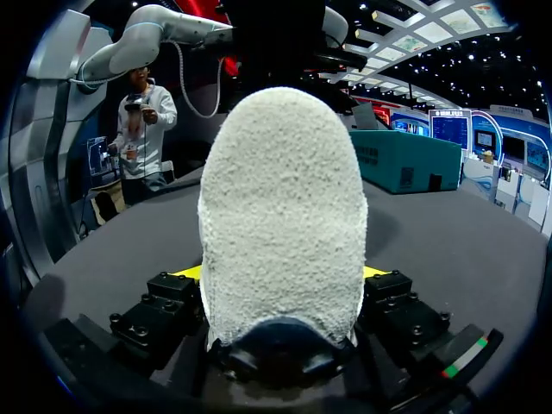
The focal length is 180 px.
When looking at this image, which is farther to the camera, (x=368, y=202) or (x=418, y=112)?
(x=418, y=112)

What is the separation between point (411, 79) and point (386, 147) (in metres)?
6.890

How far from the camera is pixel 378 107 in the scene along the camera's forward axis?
4.875 meters

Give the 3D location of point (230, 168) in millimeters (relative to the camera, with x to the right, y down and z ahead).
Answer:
(-15, -9, 56)

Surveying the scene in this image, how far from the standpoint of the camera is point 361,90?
189.94 inches

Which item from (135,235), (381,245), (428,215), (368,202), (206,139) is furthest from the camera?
(206,139)

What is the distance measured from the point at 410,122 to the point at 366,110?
6.095m

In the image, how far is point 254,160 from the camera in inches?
2.15

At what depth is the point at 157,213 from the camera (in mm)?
296

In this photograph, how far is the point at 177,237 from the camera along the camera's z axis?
0.714ft

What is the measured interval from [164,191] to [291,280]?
513 millimetres

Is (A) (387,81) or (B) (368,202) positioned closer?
(B) (368,202)

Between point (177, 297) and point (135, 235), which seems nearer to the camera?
point (177, 297)

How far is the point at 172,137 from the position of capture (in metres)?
2.295

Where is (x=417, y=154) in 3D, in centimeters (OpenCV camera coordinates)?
(31.6, -10.0, 32.2)

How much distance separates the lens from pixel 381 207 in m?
0.293

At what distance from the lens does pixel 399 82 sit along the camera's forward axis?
434.9 cm

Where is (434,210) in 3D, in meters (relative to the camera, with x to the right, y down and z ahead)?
(0.293, 0.024, 0.254)

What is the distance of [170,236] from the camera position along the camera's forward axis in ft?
0.716

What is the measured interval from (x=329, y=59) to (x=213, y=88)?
278.7cm

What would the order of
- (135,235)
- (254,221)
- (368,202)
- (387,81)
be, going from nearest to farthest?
(254,221) → (135,235) → (368,202) → (387,81)

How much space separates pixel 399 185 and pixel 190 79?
3193 mm

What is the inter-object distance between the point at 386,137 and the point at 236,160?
41.4 centimetres
